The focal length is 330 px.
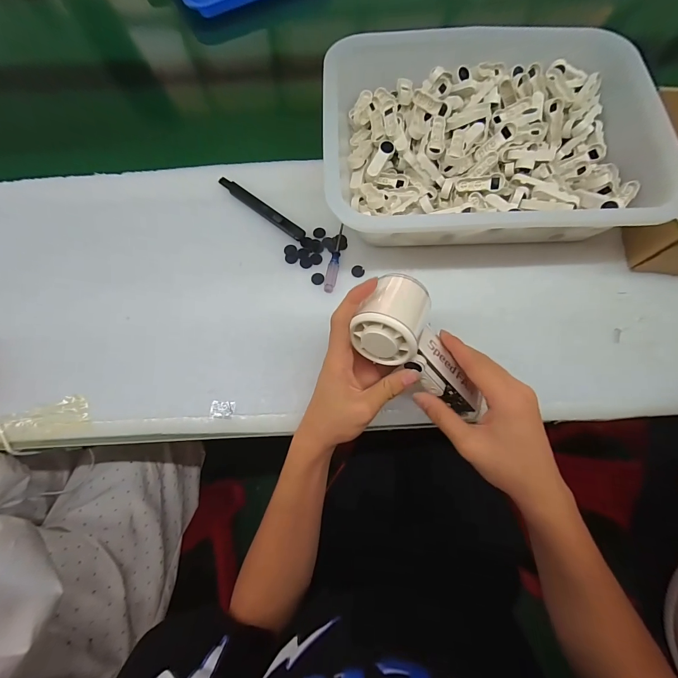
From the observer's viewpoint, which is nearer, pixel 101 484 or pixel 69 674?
pixel 69 674

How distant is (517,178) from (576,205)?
0.217ft

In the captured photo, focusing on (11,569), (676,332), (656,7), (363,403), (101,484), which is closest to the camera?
(363,403)

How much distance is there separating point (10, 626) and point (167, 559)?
0.833 feet

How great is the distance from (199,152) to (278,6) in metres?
0.43

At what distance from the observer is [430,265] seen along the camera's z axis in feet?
1.32

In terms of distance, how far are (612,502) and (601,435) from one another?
15.0 centimetres

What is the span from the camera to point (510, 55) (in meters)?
0.42

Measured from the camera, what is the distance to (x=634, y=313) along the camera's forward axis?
0.37 m

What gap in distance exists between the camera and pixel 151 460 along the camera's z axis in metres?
0.51

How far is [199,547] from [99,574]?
405 mm

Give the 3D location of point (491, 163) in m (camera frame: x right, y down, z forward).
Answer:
(0.173, -0.198, 0.373)

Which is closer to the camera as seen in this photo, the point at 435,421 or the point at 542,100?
the point at 435,421

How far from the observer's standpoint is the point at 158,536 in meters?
0.49

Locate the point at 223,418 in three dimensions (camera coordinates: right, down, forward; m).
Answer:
(-0.116, 0.080, 0.332)

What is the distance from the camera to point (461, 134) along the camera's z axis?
0.38 meters

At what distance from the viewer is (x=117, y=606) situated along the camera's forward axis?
42.1cm

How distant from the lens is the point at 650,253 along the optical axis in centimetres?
35.6

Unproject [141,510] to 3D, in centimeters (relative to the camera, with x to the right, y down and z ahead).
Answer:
(-28.8, 24.9, 48.0)

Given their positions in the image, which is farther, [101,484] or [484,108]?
[101,484]

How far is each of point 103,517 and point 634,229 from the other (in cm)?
75.0

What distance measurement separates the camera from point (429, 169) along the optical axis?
37.4 cm

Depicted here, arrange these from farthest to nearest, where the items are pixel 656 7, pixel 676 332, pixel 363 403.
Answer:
pixel 656 7
pixel 676 332
pixel 363 403
